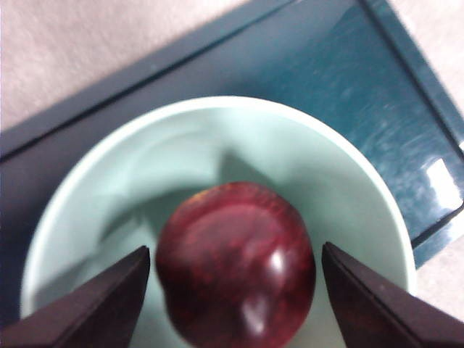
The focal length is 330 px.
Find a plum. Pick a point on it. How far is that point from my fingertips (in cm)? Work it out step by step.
Where the fingertips would meet: at (240, 253), depth ~ 12.3 cm
Plum: at (236, 263), depth ~ 9.8 cm
Ahead = object depth - fingertip depth = 9.8 - 12.3 = -2.5 cm
Right of the fingertips ~ -0.1 cm
Down from the fingertips ~ -0.3 cm
Total distance = sqrt(ahead**2 + right**2 + down**2) = sqrt((-2.5)**2 + (-0.1)**2 + (-0.3)**2) = 2.5 cm
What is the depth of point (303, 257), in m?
0.105
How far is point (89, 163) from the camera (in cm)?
10.2
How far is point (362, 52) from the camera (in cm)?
18.0
